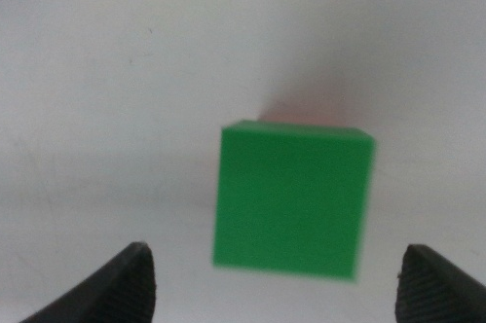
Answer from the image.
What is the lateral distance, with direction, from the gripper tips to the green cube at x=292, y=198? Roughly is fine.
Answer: right: 7 millimetres
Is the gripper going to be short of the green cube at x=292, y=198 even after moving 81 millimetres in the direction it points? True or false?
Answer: false
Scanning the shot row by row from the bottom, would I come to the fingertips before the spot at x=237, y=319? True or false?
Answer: false
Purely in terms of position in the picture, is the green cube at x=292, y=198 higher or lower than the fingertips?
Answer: higher
